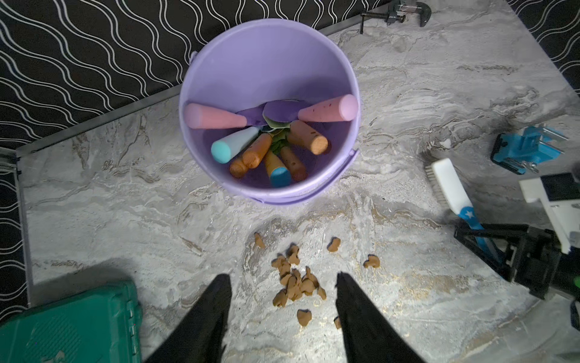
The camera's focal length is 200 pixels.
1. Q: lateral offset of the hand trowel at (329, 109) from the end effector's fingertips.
Right: 5 centimeters.
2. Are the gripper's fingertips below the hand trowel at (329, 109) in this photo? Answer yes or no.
Yes.
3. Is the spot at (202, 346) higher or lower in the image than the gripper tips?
Lower.
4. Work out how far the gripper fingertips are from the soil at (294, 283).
28 centimeters.
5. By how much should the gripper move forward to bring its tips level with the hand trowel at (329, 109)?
17 centimeters.
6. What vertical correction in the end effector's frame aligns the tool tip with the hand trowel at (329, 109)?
Up: 4 centimeters.
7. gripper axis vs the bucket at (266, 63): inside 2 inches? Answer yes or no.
No.
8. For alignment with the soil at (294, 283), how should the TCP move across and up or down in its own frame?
Right: 2 centimeters / down: 23 centimeters.
